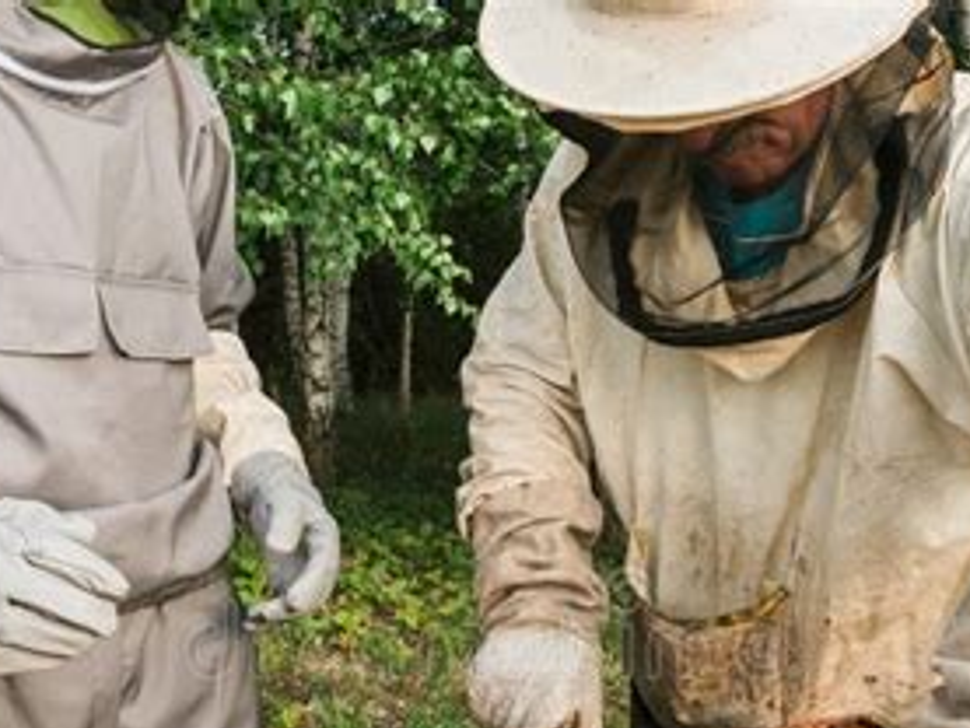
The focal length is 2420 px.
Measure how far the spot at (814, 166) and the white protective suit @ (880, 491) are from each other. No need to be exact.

approximately 0.3 m

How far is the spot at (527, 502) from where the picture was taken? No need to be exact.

approximately 2.1 m

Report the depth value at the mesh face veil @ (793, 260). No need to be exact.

approximately 1.9 m

